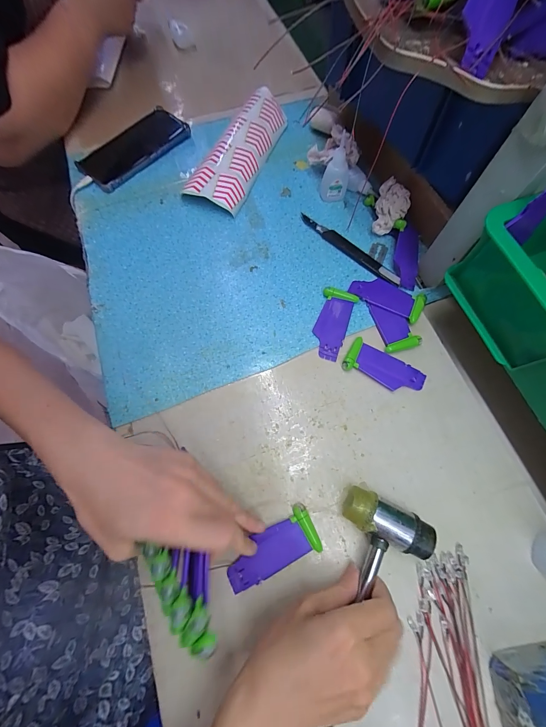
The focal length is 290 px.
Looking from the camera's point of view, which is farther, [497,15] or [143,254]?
[143,254]

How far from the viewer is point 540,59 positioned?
0.776ft

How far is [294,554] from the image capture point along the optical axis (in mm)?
276

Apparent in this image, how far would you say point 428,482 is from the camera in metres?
0.30

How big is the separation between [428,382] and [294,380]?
15.2 cm

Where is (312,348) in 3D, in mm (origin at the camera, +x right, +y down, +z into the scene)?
(48, -18, 348)

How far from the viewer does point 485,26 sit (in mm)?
218

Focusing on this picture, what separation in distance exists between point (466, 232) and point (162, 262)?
35.6 cm

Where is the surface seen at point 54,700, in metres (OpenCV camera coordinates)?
(-0.216, 0.334, 0.298)

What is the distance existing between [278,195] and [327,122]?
0.15 m

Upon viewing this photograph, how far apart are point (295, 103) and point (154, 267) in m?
0.38

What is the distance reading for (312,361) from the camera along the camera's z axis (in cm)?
34.4

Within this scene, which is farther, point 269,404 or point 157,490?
point 269,404

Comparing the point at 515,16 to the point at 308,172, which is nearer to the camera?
the point at 515,16

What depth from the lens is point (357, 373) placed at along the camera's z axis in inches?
13.26

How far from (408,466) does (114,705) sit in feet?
1.32

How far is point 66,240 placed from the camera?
0.59 meters

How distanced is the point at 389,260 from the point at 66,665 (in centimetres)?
58.7

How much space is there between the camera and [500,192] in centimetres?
24.9

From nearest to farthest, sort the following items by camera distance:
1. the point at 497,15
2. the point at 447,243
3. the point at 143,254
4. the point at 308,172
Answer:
1. the point at 497,15
2. the point at 447,243
3. the point at 143,254
4. the point at 308,172

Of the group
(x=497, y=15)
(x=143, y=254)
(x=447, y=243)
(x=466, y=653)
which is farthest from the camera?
(x=143, y=254)

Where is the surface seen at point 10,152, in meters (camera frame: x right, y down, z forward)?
(-0.360, -0.290, 0.405)

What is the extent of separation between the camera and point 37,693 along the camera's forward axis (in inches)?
11.33
